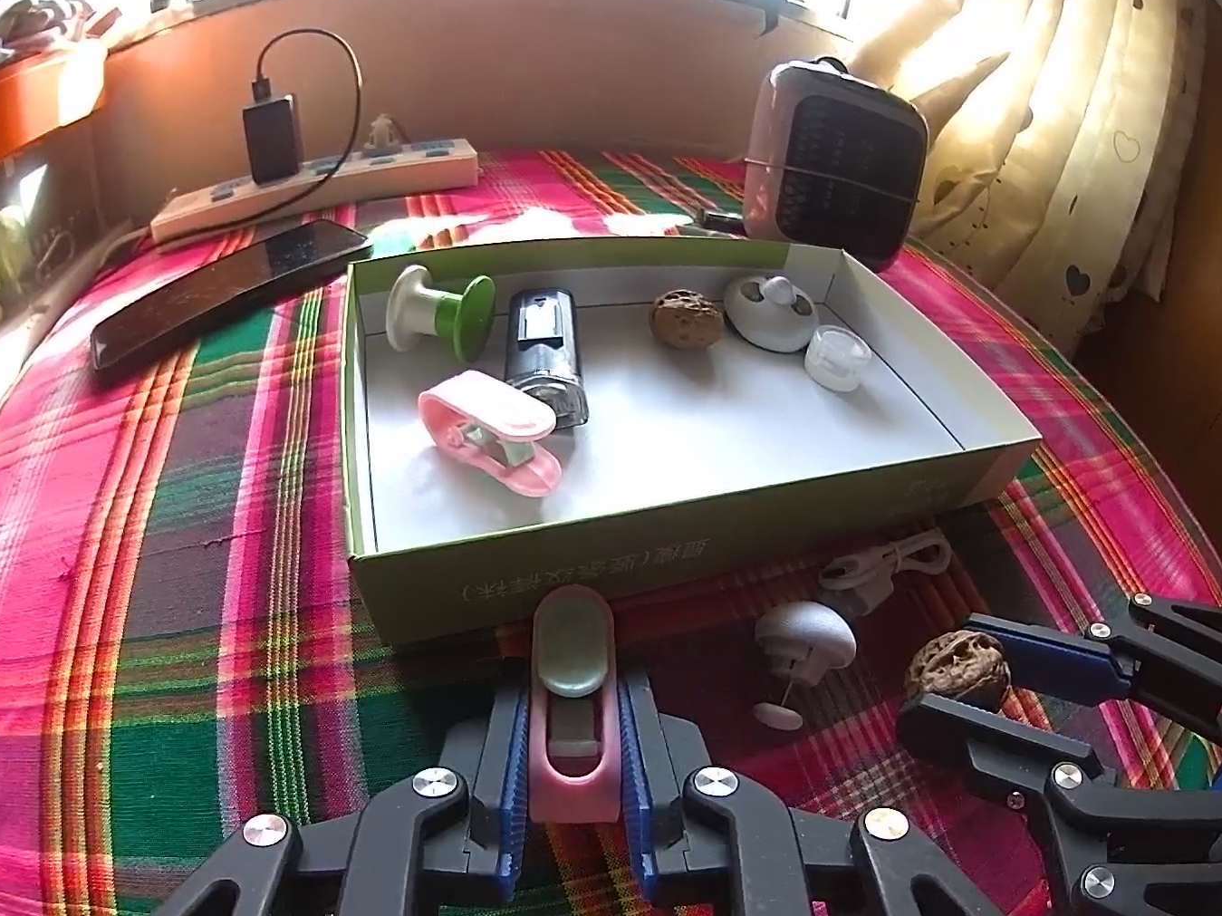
The real-world length of the pink clip @ [487, 425] comes to approximately 45 mm.
To grasp the pink clip @ [487, 425], the gripper must open about 25 mm.
Comparing the white power strip @ [417, 168] and the black phone @ [291, 262], the more distant object is the white power strip.
Seen from the camera, the box @ [708, 462] lies at a depth of 177 mm.
